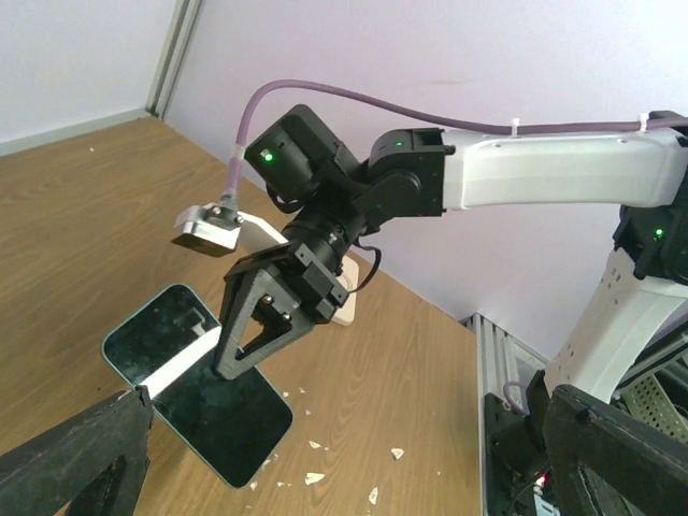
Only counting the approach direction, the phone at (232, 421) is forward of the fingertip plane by 6.0 in.
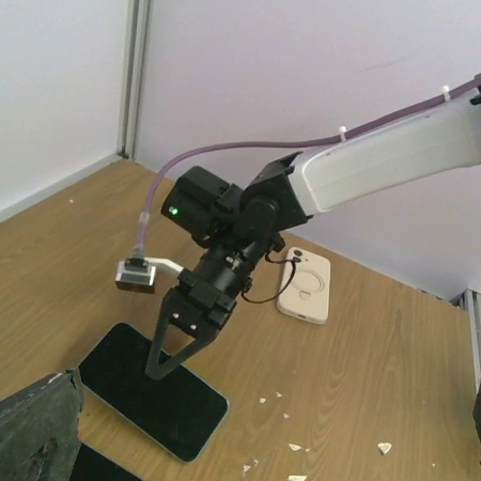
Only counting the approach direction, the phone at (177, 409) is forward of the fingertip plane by 9.4 in.
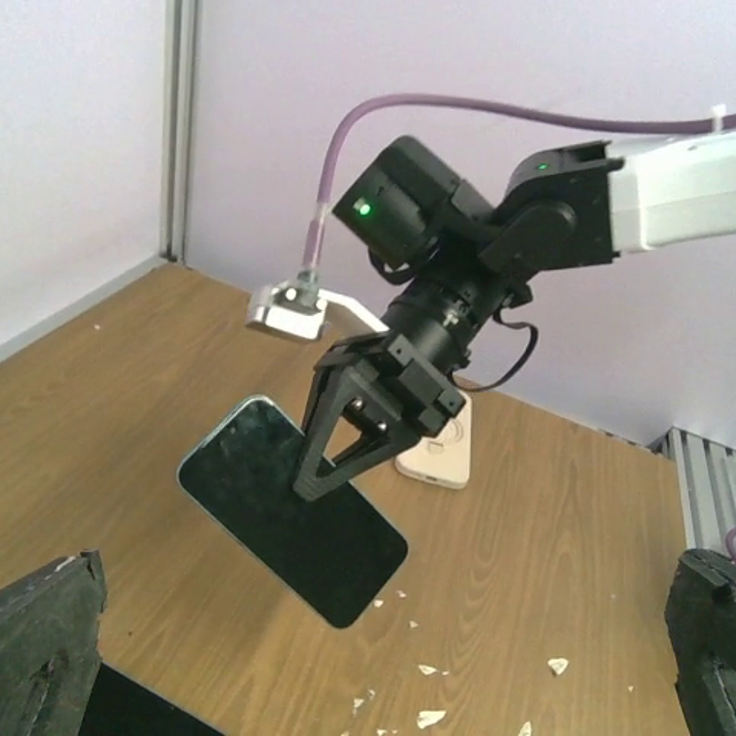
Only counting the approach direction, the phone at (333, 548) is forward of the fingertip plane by 8.5 in.
